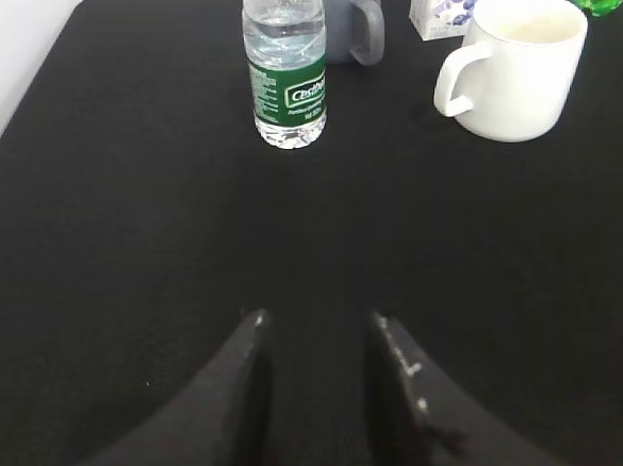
Q1. Tell me how much more distant the grey mug located at (357,14) is than point (533,210). Give it in centimeters.
A1. 7.8

Q2. Measure the grey mug located at (357,14) to point (241,4), straight line. Give it in centimeters.
A2. 18.1

Q3. Is point (545,396) nearer the camera than point (241,4), or is it the reverse?
A3. point (545,396)

